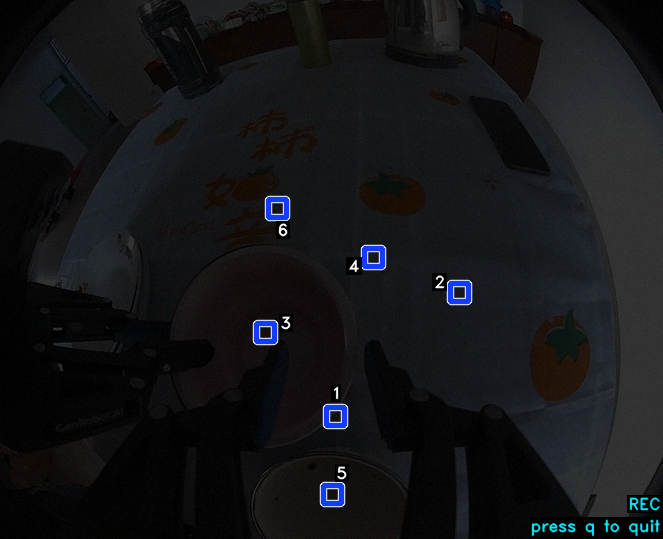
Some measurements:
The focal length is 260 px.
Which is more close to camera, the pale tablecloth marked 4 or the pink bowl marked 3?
The pink bowl
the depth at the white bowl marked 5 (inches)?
Approx. 5.9 in
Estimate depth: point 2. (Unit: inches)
Approx. 7.3 in
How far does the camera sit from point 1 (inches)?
Approx. 6.7 in
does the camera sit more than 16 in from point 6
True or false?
False
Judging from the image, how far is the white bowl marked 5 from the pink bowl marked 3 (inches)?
Approx. 5.6 in
